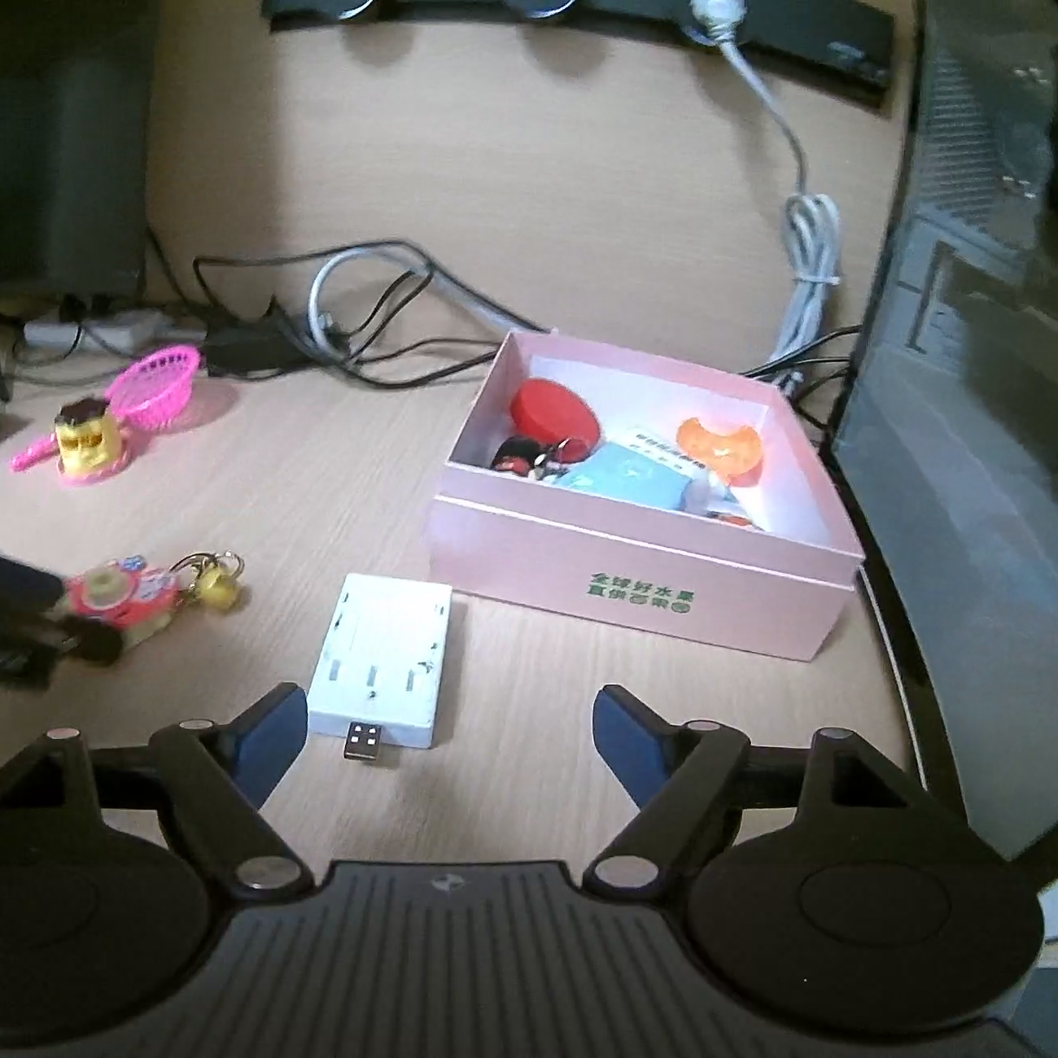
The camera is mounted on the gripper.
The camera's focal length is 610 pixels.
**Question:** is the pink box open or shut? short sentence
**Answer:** The pink box is open at the top.

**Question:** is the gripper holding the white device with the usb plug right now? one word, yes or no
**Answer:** No

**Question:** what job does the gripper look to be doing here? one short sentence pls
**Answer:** It looks to be tidying small items on the desk into the pink box.

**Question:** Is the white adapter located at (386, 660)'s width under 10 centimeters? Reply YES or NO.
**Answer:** YES

